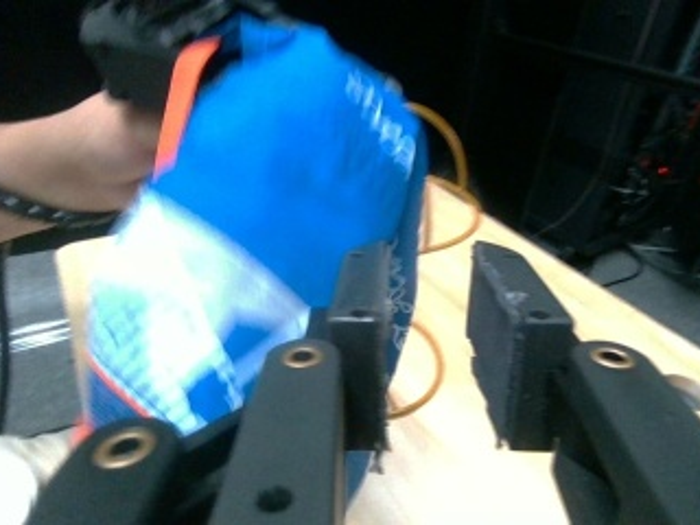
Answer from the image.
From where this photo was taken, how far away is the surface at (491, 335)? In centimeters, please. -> roughly 8.7 centimeters
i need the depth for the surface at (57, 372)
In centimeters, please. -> roughly 120.5 centimeters
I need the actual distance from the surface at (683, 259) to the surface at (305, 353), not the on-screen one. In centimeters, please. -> roughly 199.9 centimeters
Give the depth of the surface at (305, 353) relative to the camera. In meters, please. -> roughly 0.072 meters
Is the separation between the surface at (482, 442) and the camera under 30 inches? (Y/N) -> Y
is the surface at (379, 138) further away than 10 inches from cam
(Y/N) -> N
